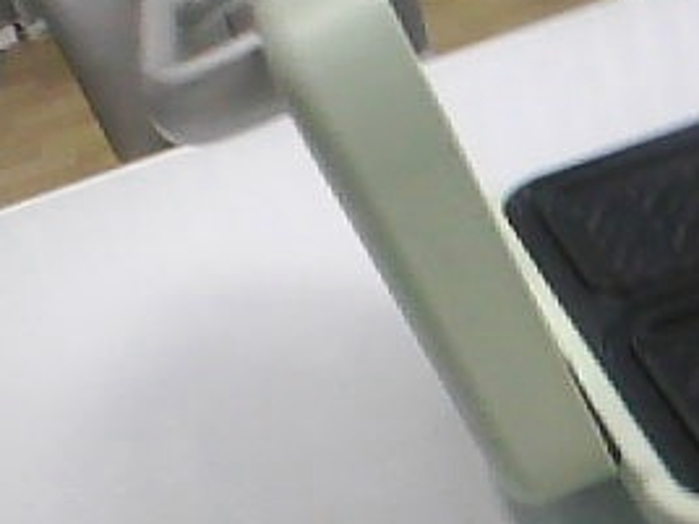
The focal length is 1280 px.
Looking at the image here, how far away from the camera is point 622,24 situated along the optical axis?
84.2 cm

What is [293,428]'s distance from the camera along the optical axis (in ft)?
1.89

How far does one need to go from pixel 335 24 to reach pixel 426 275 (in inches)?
2.42

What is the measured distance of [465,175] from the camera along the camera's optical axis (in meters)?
0.29

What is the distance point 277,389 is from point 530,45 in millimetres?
358

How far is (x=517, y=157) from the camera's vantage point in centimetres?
72.4

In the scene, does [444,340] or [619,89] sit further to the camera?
[619,89]

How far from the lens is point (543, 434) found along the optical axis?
0.33 metres

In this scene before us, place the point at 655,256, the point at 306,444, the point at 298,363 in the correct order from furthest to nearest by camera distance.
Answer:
the point at 298,363 → the point at 306,444 → the point at 655,256

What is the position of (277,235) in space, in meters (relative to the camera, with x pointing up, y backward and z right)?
(0.015, -0.740, -0.041)

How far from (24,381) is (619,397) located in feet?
1.22

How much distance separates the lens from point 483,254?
0.992 feet

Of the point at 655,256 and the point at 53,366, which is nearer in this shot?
the point at 655,256

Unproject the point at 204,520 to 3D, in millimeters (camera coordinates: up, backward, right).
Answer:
(-110, -541, -62)

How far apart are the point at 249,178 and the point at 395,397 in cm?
28.4

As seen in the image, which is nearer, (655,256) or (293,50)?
(293,50)

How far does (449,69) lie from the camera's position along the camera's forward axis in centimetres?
86.4

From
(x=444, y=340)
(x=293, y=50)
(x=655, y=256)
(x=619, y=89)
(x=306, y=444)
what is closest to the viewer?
(x=293, y=50)

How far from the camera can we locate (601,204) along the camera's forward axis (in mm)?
544

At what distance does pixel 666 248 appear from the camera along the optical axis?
50.0 cm

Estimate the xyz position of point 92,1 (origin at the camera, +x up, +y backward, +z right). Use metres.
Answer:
(0.314, -1.589, -0.310)

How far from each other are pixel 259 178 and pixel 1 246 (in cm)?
17.7

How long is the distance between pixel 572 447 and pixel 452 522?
0.16m
